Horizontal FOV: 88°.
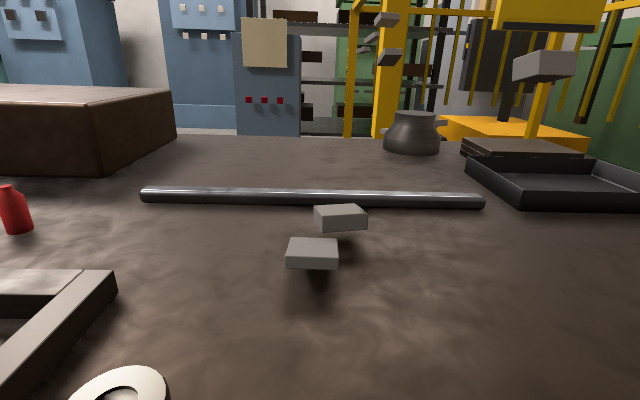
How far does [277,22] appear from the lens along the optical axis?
256.0 centimetres

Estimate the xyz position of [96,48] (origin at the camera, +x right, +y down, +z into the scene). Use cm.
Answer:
(-372.3, -252.4, 551.4)

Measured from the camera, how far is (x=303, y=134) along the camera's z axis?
11.161 feet

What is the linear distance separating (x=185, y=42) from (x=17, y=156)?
560.4cm

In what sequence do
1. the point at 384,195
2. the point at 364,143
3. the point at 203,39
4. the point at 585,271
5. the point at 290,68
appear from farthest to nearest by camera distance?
1. the point at 203,39
2. the point at 290,68
3. the point at 364,143
4. the point at 384,195
5. the point at 585,271

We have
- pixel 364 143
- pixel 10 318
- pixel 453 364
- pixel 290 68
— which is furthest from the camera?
pixel 290 68

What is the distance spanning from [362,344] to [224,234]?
316mm

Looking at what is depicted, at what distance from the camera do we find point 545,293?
1.467 ft

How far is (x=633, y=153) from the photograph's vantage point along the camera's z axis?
11.166 feet

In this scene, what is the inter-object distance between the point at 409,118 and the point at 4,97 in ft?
3.59

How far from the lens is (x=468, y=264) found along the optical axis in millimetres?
507

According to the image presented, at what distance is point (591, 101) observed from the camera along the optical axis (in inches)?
143.61

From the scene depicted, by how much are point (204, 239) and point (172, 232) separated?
6.5cm

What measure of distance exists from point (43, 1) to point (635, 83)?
25.259 feet

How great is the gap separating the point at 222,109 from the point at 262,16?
2330 mm

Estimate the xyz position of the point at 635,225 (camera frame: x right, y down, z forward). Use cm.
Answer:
(62.7, 5.1, 65.8)

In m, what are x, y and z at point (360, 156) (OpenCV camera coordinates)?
(0.133, -0.143, 1.089)

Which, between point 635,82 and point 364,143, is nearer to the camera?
point 364,143

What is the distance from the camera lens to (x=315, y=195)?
2.233 feet

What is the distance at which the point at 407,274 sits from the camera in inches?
18.82

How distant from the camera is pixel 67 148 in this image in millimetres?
771

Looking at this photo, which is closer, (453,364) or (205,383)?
(205,383)

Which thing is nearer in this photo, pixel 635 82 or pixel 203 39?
pixel 635 82
